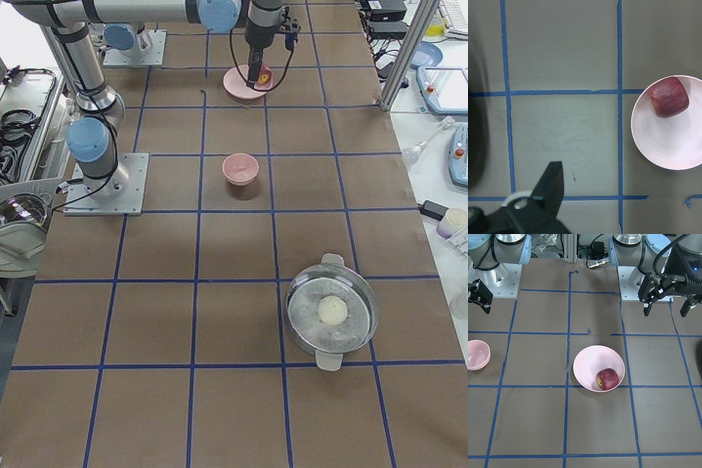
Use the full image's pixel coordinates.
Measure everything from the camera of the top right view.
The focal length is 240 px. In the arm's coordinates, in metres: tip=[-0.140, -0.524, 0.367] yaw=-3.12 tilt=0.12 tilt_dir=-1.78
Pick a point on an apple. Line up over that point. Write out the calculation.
Apple: pixel (669, 96)
Where the gripper would land: (623, 110)
Error right in the picture ≈ 0.083 m
Error up in the picture ≈ 0.032 m
Picture right, in the arm's axes = (cos(yaw), sin(yaw)) = (cos(-3.12), sin(-3.12)) = (-1.000, -0.022)
Picture up, in the arm's axes = (-sin(yaw), cos(yaw)) = (0.022, -1.000)
Move = error right × picture right + error up × picture up = 0.083 × (-1.000, -0.022) + 0.032 × (0.022, -1.000) = (-0.082, -0.034) m
Target = tip + move = (-0.140, -0.524) + (-0.082, -0.034) = (-0.222, -0.558) m
Distance to move = √((-0.082)² + (-0.034)²) = 0.089 m
Already lined up (within 0.02 m)? 0.089 ≥ 0.02, so no
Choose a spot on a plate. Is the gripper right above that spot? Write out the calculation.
Plate: pixel (682, 145)
Where the gripper would land: (623, 110)
Error right in the picture ≈ 0.126 m
Error up in the picture ≈ -0.078 m
Picture right, in the arm's axes = (cos(yaw), sin(yaw)) = (cos(-3.12), sin(-3.12)) = (-1.000, -0.022)
Picture up, in the arm's axes = (-sin(yaw), cos(yaw)) = (0.022, -1.000)
Move = error right × picture right + error up × picture up = 0.126 × (-1.000, -0.022) + (-0.078) × (0.022, -1.000) = (-0.128, 0.075) m
Target = tip + move = (-0.140, -0.524) + (-0.128, 0.075) = (-0.268, -0.449) m
Distance to move = √((-0.128)² + 0.075²) = 0.148 m
Lined up (within 0.02 m)? 0.148 ≥ 0.02, so no
